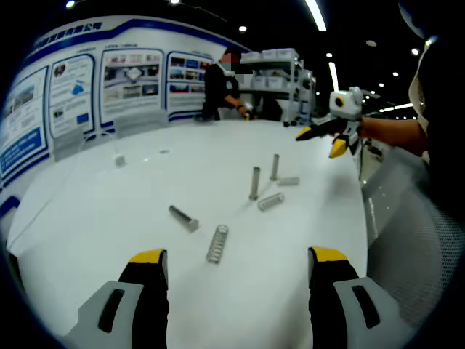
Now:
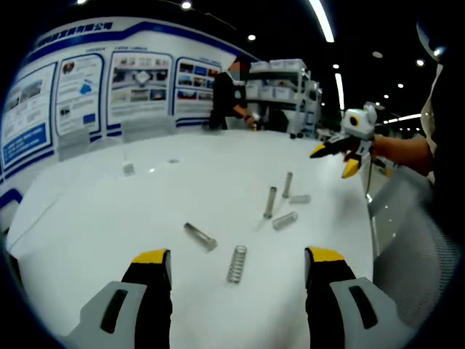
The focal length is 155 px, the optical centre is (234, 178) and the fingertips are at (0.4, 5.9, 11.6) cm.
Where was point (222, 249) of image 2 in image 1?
[204, 230]
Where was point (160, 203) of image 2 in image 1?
[149, 190]
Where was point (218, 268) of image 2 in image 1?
[199, 249]
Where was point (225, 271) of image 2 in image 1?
[205, 250]
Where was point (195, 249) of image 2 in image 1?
[178, 231]
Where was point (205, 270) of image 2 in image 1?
[187, 251]
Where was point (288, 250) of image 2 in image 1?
[275, 231]
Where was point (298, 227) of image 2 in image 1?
[285, 208]
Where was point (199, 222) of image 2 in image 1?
[184, 206]
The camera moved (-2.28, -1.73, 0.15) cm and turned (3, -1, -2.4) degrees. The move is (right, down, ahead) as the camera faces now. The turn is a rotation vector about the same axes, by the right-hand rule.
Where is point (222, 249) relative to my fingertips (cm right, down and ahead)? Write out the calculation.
Same point in image 1: (204, 230)
Lens distortion: small
Without the rotation = (204, 230) rotated by (-3, 1, 2.4) degrees = (204, 238)
Disparity in x = 204 - 222 = -18 px
Pixels from centre = 204 - 234 = -30 px
Depth = (focal length · move right - pixels from centre · move ahead) / disparity = (155 · (-2.28) - (-30) · 0.15) / (-18) = (-353.4 - (-4.5)) / (-18) = -348.9 / (-18) = 19.4 cm
Right of the camera ≈ -1.6 cm
Down from the camera ≈ 9.8 cm
Offset = (right, down, depth) - fingertips = (-1.6, 9.8, 19.4) - (0.4, 5.9, 11.6) = (-2.0, 3.9, 7.8) cm
Between the fingers? no
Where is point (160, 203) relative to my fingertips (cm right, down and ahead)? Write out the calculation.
Same point in image 1: (149, 190)
Lens distortion: too large to triangulate
Depth ≈ 27.4 cm
Right of the camera ≈ -14.4 cm
Down from the camera ≈ 4.9 cm
Offset = (right, down, depth) - fingertips = (-14.4, 4.9, 27.4) - (0.4, 5.9, 11.6) = (-14.8, -1.0, 15.8) cm
Between the fingers? no
